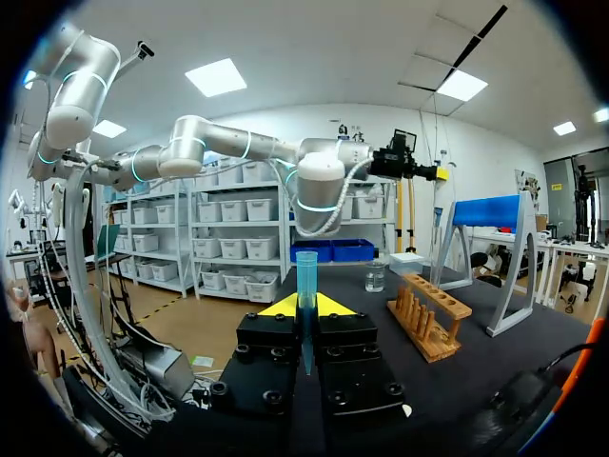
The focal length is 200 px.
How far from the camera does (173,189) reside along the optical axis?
2.136 metres

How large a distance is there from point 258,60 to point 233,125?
1241mm

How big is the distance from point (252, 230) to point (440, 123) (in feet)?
10.922

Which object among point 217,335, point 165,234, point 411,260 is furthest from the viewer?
point 165,234

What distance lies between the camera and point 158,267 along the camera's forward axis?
222.3 centimetres

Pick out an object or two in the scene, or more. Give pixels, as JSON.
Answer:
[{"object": "glass beaker", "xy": [378, 276]}]

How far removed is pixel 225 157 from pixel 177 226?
103.2 centimetres

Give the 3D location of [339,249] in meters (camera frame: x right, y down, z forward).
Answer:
(0.299, 0.270, 1.937)

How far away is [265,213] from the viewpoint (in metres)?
2.101

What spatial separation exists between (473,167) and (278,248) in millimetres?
3327

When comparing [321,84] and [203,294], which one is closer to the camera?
[321,84]

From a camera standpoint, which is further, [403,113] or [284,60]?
[403,113]

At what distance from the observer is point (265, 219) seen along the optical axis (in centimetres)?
210.9

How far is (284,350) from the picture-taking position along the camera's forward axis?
0.072 meters

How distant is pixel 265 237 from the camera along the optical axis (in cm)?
228.9

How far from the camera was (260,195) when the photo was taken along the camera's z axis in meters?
2.515

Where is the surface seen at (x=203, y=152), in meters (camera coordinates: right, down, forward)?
(-0.326, -0.214, 0.534)

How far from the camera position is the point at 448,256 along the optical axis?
2431 mm
